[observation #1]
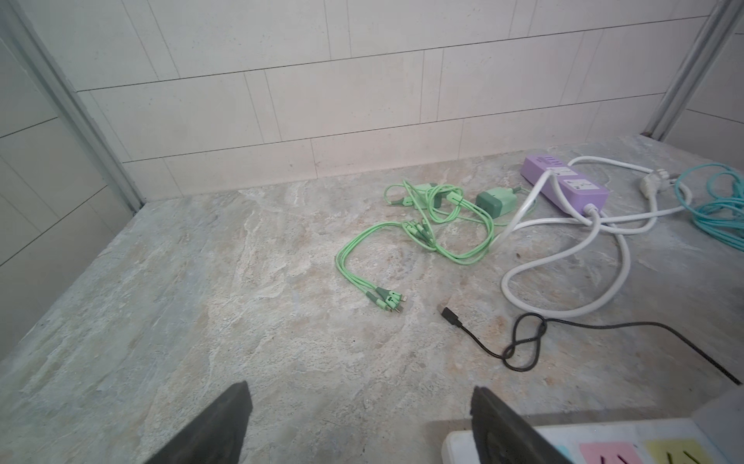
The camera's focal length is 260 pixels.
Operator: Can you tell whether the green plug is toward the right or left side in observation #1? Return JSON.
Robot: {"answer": "right"}
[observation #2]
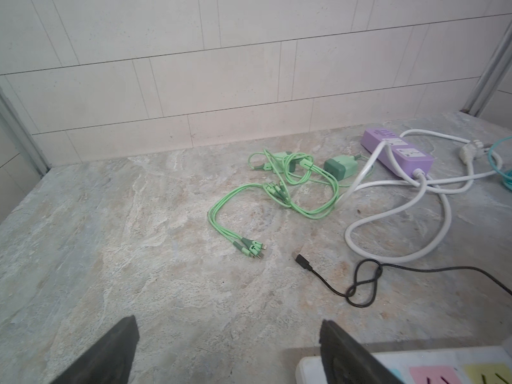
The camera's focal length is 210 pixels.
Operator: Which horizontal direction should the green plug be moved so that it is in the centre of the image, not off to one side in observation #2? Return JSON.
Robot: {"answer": "left"}
